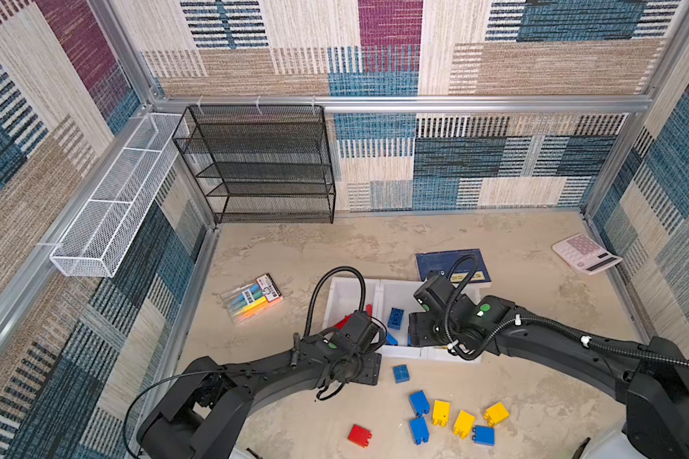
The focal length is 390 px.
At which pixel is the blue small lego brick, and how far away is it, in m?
(401, 372), 0.893 m
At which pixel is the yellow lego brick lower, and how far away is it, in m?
(464, 423), 0.815 m
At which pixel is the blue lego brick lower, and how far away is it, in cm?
(420, 433), 80.4 cm
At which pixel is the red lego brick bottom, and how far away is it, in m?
(357, 433), 0.819 m
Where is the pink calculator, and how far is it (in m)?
(590, 257), 1.088 m
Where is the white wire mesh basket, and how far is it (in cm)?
(93, 240), 71.8 cm
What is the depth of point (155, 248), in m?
0.98
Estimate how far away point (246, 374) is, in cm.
50.4
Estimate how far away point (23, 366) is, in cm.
61.9
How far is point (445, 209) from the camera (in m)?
1.27
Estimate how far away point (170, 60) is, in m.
0.88
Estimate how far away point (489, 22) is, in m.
0.83
